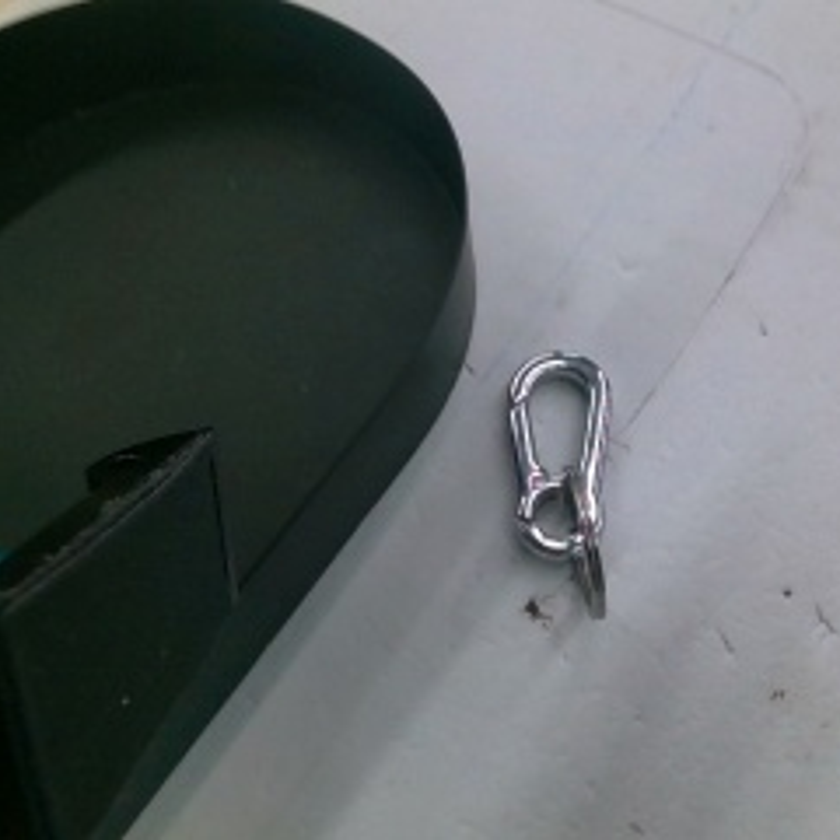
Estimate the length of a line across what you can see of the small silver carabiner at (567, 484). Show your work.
Physical size ≈ 1.8 cm
Opposite edges: (519, 484), (600, 484)
Size in the image = 600 - 519 = 81 px
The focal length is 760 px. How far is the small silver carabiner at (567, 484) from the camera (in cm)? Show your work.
Distance = focal length · physical size / size in the image = 760 · 1.8 / 81 = 16.9 cm
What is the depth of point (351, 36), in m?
0.188
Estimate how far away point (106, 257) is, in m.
0.195
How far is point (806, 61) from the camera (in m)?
0.220
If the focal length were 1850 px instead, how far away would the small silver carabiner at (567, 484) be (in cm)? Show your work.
Distance = focal length · physical size / size in the image = 1850 · 1.8 / 81 = 41.1 cm
